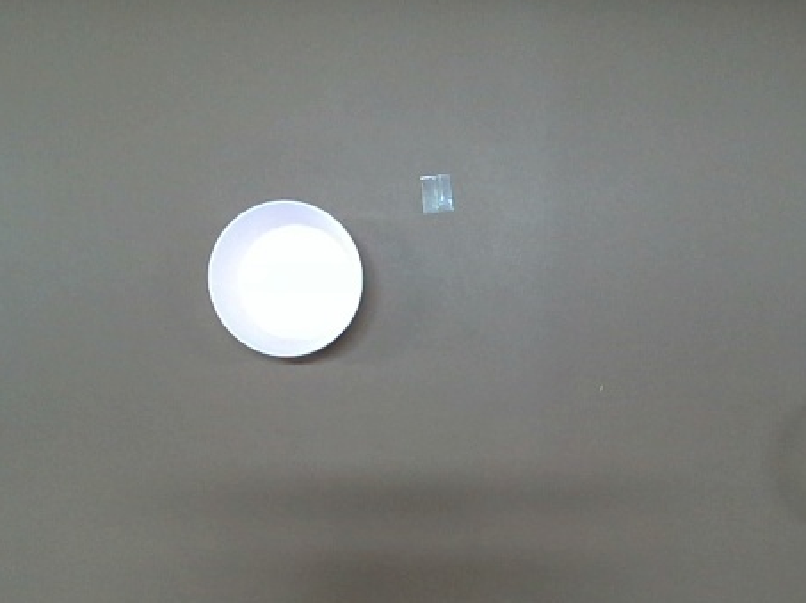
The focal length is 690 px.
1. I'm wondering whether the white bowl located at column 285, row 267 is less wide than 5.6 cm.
Nope
